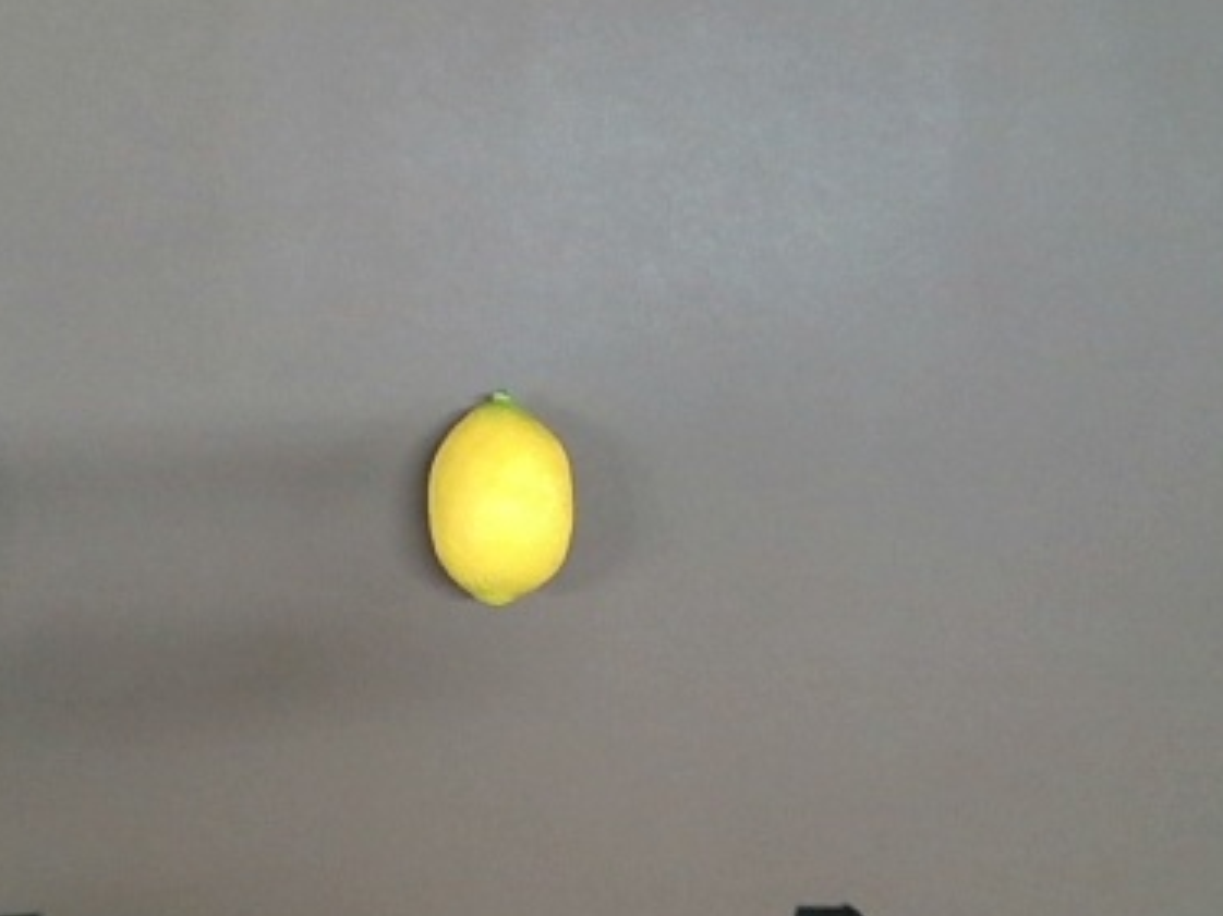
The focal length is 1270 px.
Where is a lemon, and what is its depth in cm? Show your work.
Position in the image: (505, 475)
Endpoints: (500, 394), (500, 603)
Apparent span = 603 - 394 = 209 px
Physical span ≈ 9.1 cm
Depth = focal length × physical span / apparent span = 1270 × 9.1 / 209 = 55.3 cm
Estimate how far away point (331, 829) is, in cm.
61.1
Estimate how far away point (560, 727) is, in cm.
60.8
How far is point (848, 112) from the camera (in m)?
0.573
